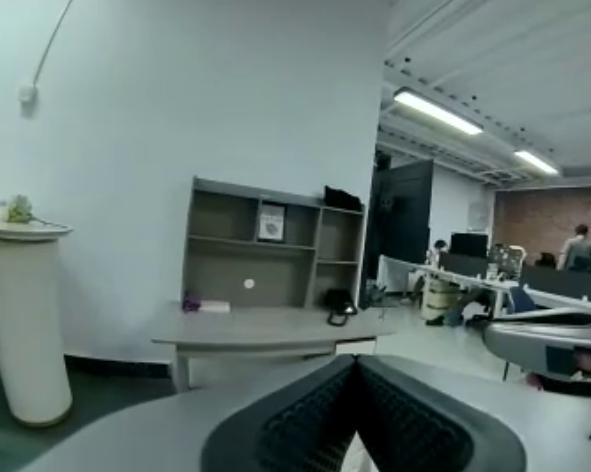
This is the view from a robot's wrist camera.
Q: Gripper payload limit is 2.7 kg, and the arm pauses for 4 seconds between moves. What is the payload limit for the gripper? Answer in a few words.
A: 2.7 kg
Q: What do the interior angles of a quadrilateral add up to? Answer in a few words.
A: 360 degrees
Q: How far back from the lens is the spot at (542, 285)?
A: 1.78m.
Q: Give me the direct distance from the desk at (264, 333) to the spot at (312, 253).
A: 0.49m.
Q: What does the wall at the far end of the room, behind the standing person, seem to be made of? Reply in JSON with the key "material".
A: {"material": "brick"}
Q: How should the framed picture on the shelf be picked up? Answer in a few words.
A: Gently, by the frame's edges
Q: Between the desk at (264, 333) and the spot at (452, 276), which is nearer the lens?
A: The desk at (264, 333).
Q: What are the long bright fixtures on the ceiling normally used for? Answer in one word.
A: Lighting
